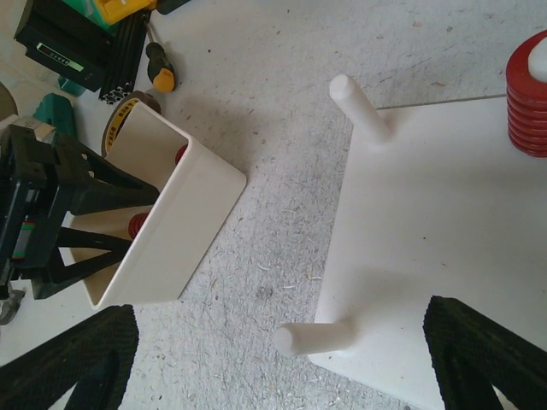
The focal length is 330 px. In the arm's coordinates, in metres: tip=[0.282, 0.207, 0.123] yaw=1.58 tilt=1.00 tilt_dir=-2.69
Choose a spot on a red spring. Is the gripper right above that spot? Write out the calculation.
Red spring: at (526, 93)
Spot straight below the gripper: (384, 328)
Error right in the image: about 0.079 m
Error up in the image: about 0.076 m
Image right, in the arm's axes = (cos(yaw), sin(yaw)) = (cos(1.58), sin(1.58)) = (-0.009, 1.000)
Image up, in the arm's axes = (-sin(yaw), cos(yaw)) = (-1.000, -0.009)
Move = error right * image right + error up * image up = 0.079 * (-0.009, 1.000) + 0.076 * (-1.000, -0.009) = (-0.077, 0.078) m
Goal = tip + move = (0.282, 0.207) + (-0.077, 0.078) = (0.205, 0.285) m
Length of the move = sqrt((-0.077)^2 + 0.078^2) = 0.110 m
Lined up (within 0.02 m)? 0.110 >= 0.02, so no
